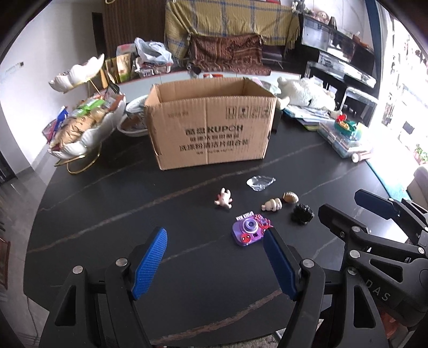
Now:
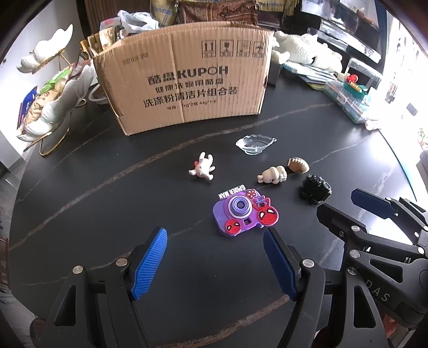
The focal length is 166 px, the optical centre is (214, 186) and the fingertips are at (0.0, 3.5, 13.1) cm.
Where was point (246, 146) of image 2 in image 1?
[253, 184]
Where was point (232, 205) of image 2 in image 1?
[245, 224]
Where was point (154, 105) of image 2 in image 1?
[187, 150]
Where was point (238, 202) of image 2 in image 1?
[249, 222]
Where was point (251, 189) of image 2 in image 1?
[257, 214]
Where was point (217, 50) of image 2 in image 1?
[236, 113]
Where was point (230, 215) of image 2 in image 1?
[243, 231]
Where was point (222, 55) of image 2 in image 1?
[239, 117]
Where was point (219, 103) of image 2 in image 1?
[235, 151]
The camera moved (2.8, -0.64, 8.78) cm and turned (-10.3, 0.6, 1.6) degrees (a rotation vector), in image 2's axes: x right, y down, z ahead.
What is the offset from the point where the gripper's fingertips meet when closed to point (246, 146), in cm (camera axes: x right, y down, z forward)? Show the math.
Match in image 1: (253, 184)
Lens distortion: small
Corrected for the turn = (253, 184) rotated by (10.3, -0.6, -1.6) degrees = (251, 153)
Disparity in y = 153 − 146 = 7 px, too small to triangulate
Depth ≈ 21.1 cm
Right of the camera ≈ 4.2 cm
Down from the camera ≈ -5.2 cm
Offset = (right, down, depth) − fingertips = (4.2, -5.2, 21.1) − (0.0, 3.5, 13.1) = (4.2, -8.7, 8.0) cm
Between the fingers? no
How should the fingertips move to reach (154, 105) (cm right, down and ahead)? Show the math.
Match in image 1: (187, 150)
Lens distortion: too large to triangulate
Depth ≈ 20.7 cm
Right of the camera ≈ -8.6 cm
Down from the camera ≈ -11.7 cm
Offset = (right, down, depth) − fingertips = (-8.6, -11.7, 20.7) − (0.0, 3.5, 13.1) = (-8.6, -15.2, 7.6) cm
Between the fingers? no
